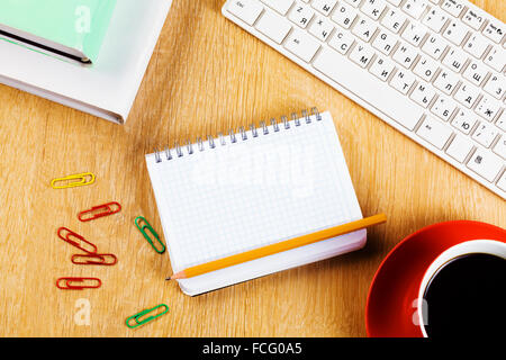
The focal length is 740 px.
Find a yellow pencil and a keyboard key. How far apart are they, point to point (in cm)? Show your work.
Yellow pencil: pixel (279, 248), depth ~ 55.4 cm
Keyboard key: pixel (368, 88), depth ~ 58.1 cm
Difference across the image ~ 14.2 cm
Depth difference = 58.1 - 55.4 = 2.7 cm
Straight-line distance = sqrt(difference across the image**2 + depth difference**2) = sqrt(14.2**2 + 2.7**2) = 14.5 cm
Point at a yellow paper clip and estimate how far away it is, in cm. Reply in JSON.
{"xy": [73, 183], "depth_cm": 57.1}
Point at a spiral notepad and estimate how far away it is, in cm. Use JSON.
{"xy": [254, 197], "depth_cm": 56.9}
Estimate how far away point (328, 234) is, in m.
0.558
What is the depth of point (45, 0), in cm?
51.8
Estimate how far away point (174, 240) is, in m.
0.557
